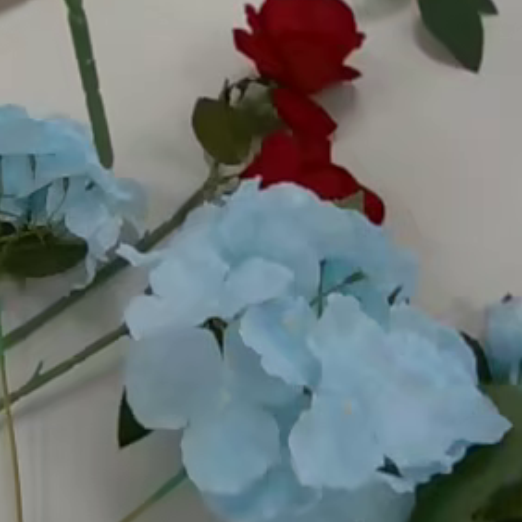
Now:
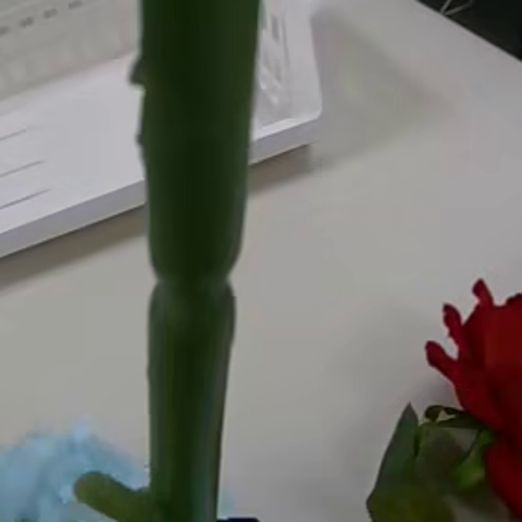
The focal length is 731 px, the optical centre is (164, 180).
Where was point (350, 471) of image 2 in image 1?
[188, 132]
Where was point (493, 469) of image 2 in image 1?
[277, 103]
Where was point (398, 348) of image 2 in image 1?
[220, 54]
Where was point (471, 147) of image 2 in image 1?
out of view
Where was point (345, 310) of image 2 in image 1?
[180, 35]
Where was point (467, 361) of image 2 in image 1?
[259, 35]
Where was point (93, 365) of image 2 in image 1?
out of view
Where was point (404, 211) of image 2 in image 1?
out of view
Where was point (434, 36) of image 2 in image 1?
out of view
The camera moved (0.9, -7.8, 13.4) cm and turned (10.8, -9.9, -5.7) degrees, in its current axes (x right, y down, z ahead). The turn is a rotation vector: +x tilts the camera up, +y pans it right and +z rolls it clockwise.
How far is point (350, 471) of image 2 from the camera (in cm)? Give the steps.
Same point in image 1: (188, 132)
Lens distortion: small
With the camera's turn undone = (188, 132) rotated by (-10.8, 9.9, 5.7) degrees = (315, 280)
Parallax in y = 280 - 471 = -191 px
Pixels from centre = 280 - 180 = 100 px
Depth = (focal length * move down - pixels from centre * move ahead) / parallax = (731 * (-7.8) - 100 * 13.4) / (-191) = (-5701.8 - 1340) / (-191) = -7041.8 / (-191) = 36.9 cm
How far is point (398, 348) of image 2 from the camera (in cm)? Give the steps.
Same point in image 1: (220, 54)
Lens distortion: small
With the camera's turn undone = (220, 54) rotated by (-10.8, 9.9, 5.7) degrees = (354, 204)
Parallax in y = 204 - 348 = -144 px
Pixels from centre = 204 - 180 = 24 px
Depth = (focal length * move down - pixels from centre * move ahead) / parallax = (731 * (-7.8) - 24 * 13.4) / (-144) = (-5701.8 - 321.6) / (-144) = -6023.4 / (-144) = 41.8 cm
